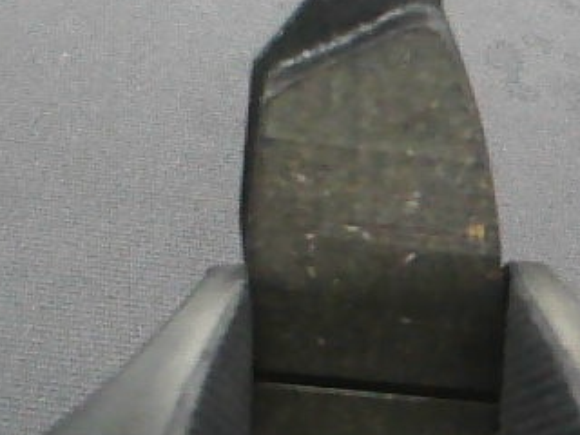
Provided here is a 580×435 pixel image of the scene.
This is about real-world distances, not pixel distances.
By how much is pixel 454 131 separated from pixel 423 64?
0.038 feet

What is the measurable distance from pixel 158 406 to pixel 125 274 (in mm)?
283

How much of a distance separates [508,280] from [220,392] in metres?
0.04

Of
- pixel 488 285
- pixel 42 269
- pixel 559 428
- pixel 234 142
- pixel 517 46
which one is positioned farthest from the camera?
pixel 517 46

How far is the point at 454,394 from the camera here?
0.13 metres

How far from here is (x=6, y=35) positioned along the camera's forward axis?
1.514 ft

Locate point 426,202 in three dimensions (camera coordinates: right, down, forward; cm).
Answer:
(1.9, -0.2, 12.4)

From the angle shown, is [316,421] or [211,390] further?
[316,421]

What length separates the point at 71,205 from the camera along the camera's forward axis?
0.39 meters

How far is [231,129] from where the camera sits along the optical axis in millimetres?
417

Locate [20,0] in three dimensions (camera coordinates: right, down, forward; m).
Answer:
(-0.141, -0.114, 0.479)

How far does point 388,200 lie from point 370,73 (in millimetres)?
19

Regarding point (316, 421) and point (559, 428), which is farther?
point (316, 421)

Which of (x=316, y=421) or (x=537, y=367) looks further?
(x=316, y=421)

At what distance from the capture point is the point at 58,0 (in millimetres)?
479

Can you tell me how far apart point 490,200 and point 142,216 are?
27.9cm

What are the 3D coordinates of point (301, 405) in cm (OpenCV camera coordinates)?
(0.2, 2.6, 13.0)

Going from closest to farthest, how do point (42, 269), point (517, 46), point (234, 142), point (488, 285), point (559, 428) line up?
point (559, 428) → point (488, 285) → point (42, 269) → point (234, 142) → point (517, 46)

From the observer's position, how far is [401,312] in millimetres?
125

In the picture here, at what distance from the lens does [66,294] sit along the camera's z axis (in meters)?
0.36

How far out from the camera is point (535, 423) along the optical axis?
103mm

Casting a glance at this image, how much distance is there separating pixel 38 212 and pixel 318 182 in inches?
11.27

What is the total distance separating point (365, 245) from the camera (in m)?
0.12
